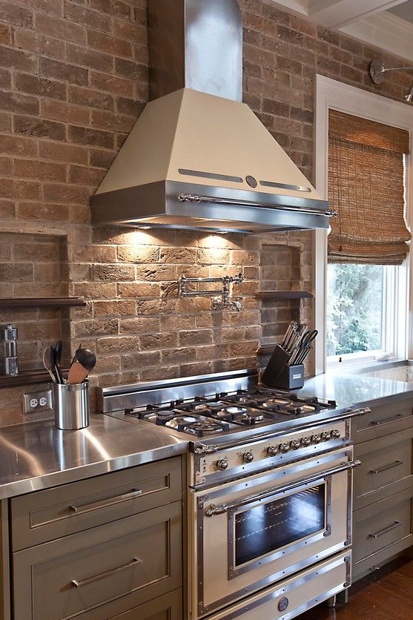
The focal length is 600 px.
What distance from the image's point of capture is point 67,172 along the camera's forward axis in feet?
7.99

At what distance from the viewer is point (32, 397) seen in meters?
2.33

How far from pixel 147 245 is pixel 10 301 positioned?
0.72m

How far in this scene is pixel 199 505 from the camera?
2052 mm

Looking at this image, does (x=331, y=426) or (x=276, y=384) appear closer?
(x=331, y=426)

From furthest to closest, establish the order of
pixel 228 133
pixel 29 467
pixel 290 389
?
pixel 290 389 → pixel 228 133 → pixel 29 467

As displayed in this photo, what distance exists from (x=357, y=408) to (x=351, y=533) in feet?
1.88

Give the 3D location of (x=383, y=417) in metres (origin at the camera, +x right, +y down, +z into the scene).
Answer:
(0.86, 0.52, 2.86)

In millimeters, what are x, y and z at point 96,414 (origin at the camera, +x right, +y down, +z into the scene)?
(-463, 440, 2480)

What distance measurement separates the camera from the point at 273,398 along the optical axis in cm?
281

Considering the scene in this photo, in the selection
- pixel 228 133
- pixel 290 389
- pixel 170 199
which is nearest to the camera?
pixel 170 199

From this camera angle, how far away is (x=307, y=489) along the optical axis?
246cm

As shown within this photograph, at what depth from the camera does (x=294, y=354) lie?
3.01 m

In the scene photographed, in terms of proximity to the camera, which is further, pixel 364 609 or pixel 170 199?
pixel 364 609

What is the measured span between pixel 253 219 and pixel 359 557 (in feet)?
5.41

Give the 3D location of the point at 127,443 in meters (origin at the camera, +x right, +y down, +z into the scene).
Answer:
(-0.27, 0.46, 2.01)

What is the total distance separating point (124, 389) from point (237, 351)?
0.75 meters

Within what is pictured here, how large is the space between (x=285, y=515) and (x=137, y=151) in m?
1.60

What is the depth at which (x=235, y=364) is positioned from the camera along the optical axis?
10.2 feet

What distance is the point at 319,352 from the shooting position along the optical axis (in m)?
3.53

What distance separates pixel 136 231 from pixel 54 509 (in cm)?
133

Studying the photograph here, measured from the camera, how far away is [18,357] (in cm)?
235

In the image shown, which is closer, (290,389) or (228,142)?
(228,142)
